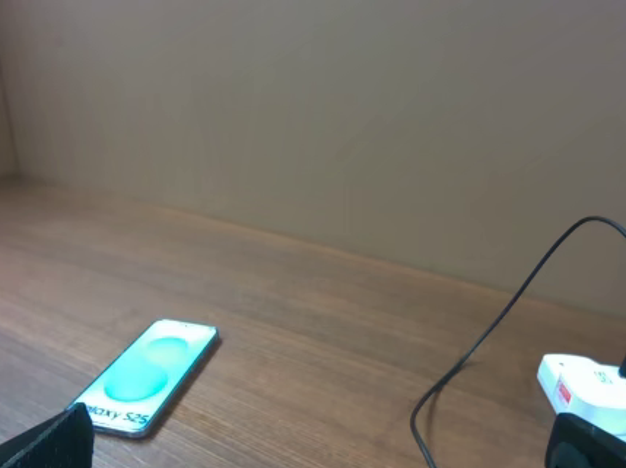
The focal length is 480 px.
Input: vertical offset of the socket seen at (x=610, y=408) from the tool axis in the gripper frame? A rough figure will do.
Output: 6 inches down
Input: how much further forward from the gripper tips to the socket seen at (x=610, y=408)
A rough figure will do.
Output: 7 inches
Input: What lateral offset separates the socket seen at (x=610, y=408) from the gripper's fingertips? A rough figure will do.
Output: 8 inches to the right
